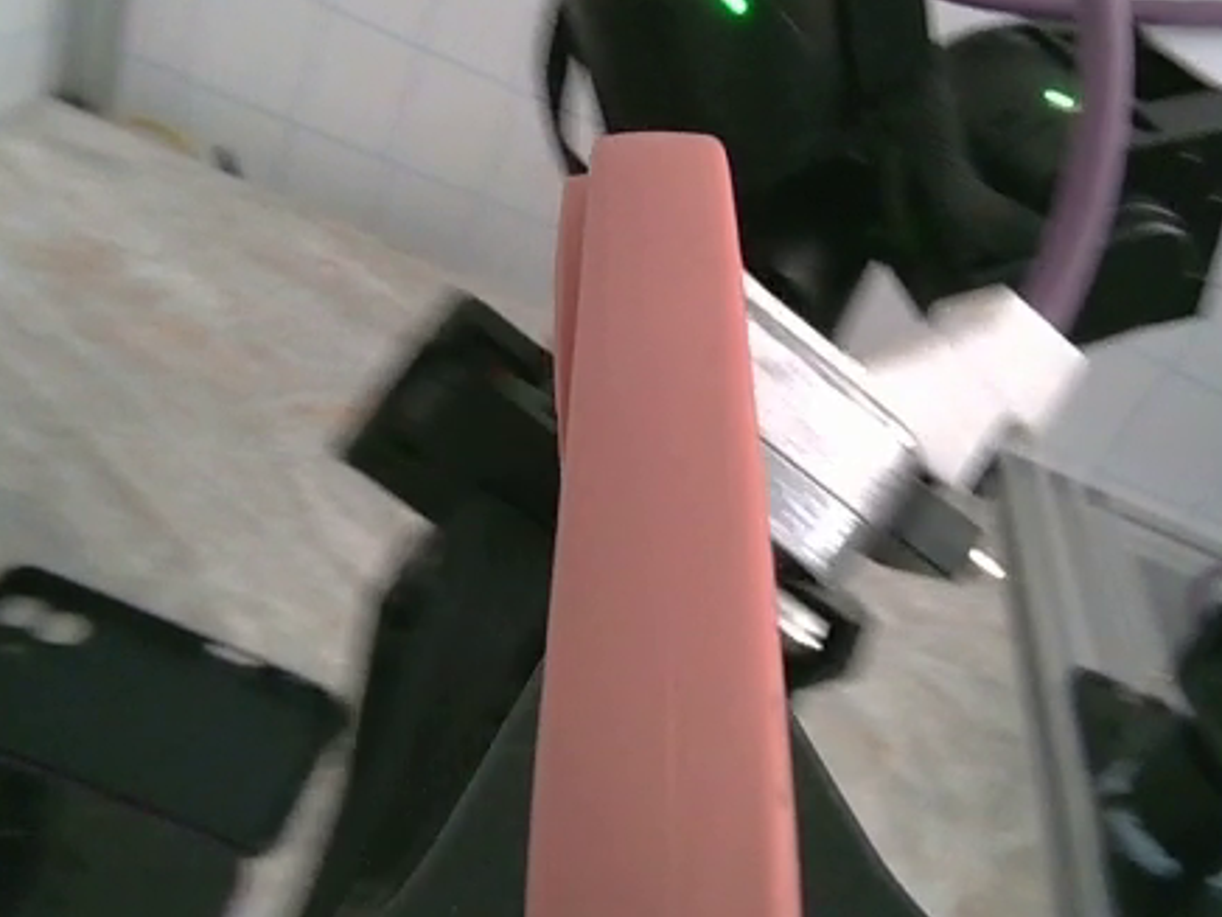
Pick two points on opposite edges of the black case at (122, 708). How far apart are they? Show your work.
Real size ≈ 7.2 cm
Edge pixels: (90, 787), (159, 618)
Apparent size = √((159 − 90)² + (787 − 618)²) = 183 px
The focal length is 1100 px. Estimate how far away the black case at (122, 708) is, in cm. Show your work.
Distance = focal length × real size ÷ apparent size = 1100 × 7.2 ÷ 183 = 43.3 cm
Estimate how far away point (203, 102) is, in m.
0.803
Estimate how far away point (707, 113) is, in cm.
21.6
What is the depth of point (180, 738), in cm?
41.1
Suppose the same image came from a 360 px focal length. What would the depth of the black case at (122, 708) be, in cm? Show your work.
Distance = focal length × real size ÷ apparent size = 360 × 7.2 ÷ 183 = 14.2 cm
